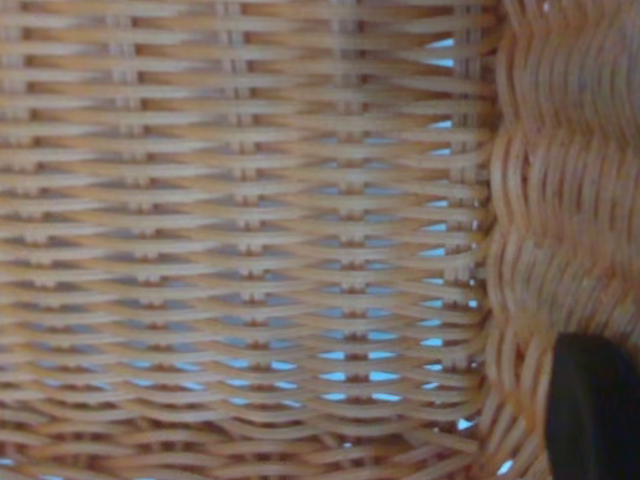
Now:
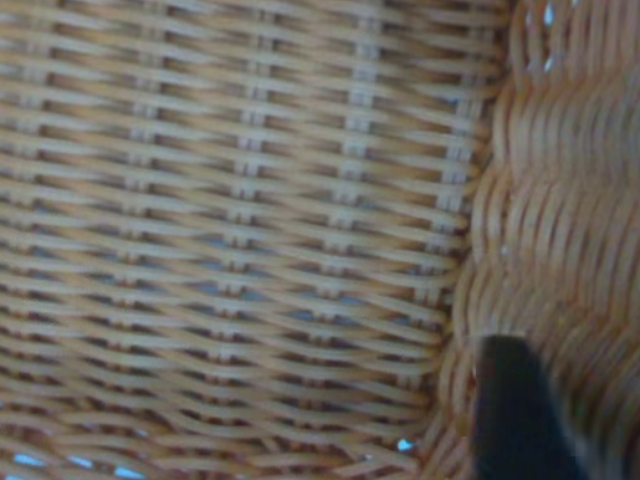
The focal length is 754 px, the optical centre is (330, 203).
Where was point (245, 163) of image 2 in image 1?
[57, 130]
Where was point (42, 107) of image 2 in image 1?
out of view
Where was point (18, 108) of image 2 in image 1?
out of view
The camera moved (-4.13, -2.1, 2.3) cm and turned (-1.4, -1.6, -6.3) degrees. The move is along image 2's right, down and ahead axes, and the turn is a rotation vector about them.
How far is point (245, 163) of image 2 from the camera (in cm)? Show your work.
Same point in image 1: (57, 130)
Lens distortion: small
Corrected for the turn = (57, 130) rotated by (1.4, 1.6, 6.3) degrees = (90, 84)
Parallax in x = 90 - 245 = -155 px
Pixels from centre = 90 - 330 = -240 px
Depth = (focal length · move right - pixels from centre · move ahead) / parallax = (754 · (-4.13) - (-240) · 2.3) / (-155) = (-3114.02 - (-552)) / (-155) = -2562.02 / (-155) = 16.5 cm
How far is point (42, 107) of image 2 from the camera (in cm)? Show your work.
Same point in image 1: out of view, so can't triangulate
Depth ≈ 17.1 cm
